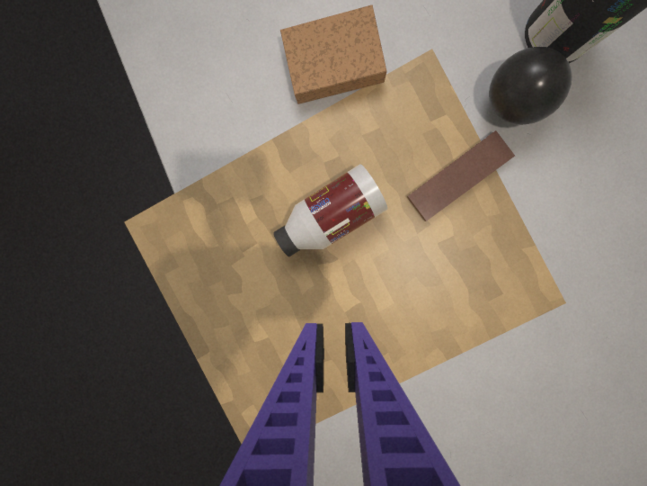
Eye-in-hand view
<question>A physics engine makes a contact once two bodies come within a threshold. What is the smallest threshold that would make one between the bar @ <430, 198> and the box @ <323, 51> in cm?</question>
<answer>11.1</answer>
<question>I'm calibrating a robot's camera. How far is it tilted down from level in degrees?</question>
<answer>86</answer>
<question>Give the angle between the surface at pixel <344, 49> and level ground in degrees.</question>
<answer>0</answer>
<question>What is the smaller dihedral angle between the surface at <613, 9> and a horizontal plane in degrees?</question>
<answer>90</answer>
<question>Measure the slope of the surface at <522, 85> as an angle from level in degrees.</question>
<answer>37</answer>
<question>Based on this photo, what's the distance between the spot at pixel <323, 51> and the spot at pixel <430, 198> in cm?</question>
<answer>18.3</answer>
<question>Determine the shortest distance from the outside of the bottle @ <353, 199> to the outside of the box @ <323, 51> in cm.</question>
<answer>8.3</answer>
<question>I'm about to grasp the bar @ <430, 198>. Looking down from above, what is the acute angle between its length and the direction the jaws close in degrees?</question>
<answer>35</answer>
